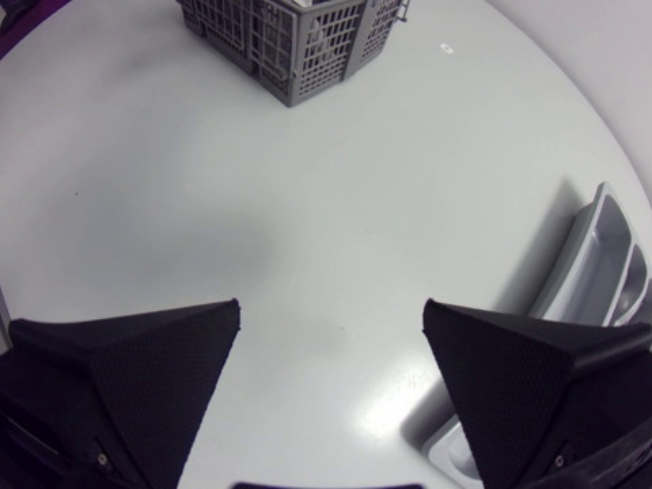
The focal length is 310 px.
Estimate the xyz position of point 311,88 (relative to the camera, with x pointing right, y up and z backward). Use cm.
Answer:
(-1.4, 14.3, -26.0)

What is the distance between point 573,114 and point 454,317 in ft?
1.69

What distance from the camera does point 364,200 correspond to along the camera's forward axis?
10.23 inches

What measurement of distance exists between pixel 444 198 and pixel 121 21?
19.36 inches

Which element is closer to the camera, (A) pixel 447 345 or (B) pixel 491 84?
(A) pixel 447 345

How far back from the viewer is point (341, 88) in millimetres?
286

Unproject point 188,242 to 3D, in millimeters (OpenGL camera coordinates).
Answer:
(-111, 1, -231)

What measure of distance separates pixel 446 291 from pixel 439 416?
0.11 meters

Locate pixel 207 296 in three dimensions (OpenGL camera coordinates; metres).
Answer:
(-0.091, -0.041, -0.224)

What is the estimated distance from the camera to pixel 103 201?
0.744 feet

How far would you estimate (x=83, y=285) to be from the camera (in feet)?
0.68

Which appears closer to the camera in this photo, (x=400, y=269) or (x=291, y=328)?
(x=291, y=328)

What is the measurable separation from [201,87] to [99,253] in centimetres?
18.8

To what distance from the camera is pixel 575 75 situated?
1.255 ft

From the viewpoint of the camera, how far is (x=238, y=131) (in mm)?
260

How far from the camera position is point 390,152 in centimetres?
27.5

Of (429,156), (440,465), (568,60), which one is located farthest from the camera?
(568,60)

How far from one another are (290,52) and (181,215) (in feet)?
0.51

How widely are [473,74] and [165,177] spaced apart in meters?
0.38

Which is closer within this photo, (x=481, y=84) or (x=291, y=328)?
(x=291, y=328)

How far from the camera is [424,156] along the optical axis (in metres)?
0.28

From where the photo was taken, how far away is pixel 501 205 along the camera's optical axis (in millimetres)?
281

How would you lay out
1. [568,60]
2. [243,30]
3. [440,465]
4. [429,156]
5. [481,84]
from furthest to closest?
[568,60], [481,84], [429,156], [243,30], [440,465]
